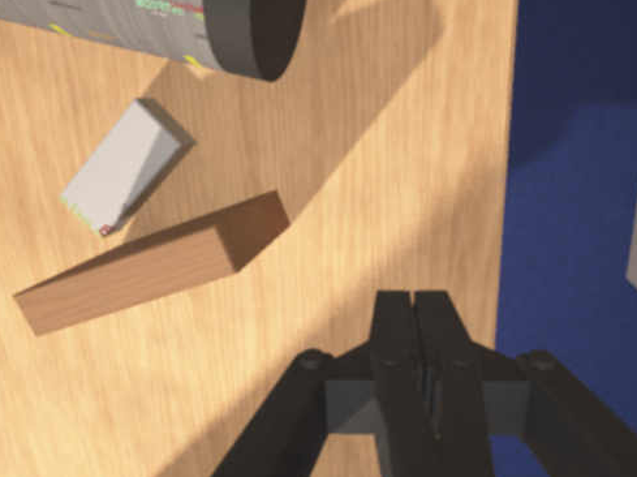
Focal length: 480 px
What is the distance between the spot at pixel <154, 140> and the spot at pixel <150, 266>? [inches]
2.7 inches
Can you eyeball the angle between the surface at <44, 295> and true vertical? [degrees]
89 degrees
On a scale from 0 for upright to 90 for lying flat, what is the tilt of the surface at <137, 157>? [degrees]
90 degrees
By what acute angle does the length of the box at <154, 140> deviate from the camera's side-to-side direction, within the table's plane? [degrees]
46 degrees
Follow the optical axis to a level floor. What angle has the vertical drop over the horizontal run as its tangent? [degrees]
69 degrees
